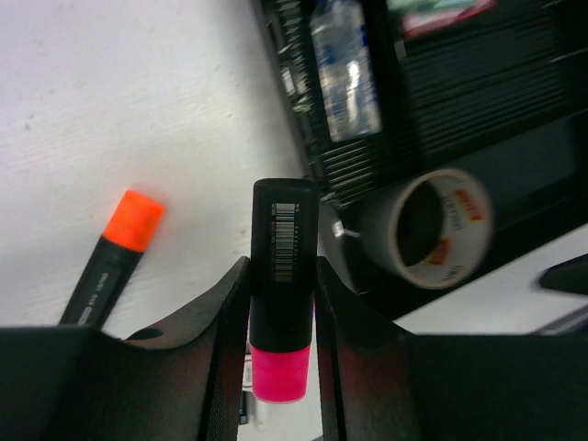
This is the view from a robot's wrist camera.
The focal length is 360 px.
Find which of point <435, 114> and point <211, 33> lies farther from the camera. -> Point <435, 114> is farther.
Find which of point <288, 208> and point <504, 282> lies farther from the camera. -> Point <504, 282> is farther.
Find which of point <416, 287> and point <96, 105> lies farther from the camera. -> Point <416, 287> is farther.
Is point <345, 273> nearer than 500 millimeters to the camera or not? -> yes
